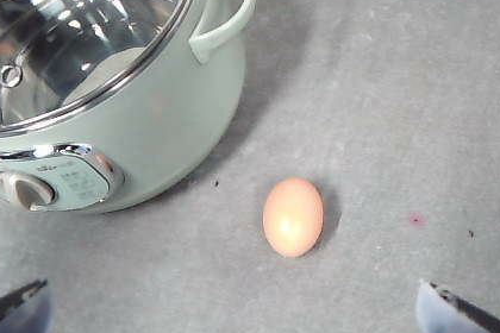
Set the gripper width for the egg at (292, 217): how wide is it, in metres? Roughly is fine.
That'd be about 0.04 metres.

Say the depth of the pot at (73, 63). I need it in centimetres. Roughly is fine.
That's 48 centimetres.

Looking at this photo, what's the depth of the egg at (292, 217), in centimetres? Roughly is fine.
Around 37 centimetres.

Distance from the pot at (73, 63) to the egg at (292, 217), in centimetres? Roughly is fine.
It's about 26 centimetres.

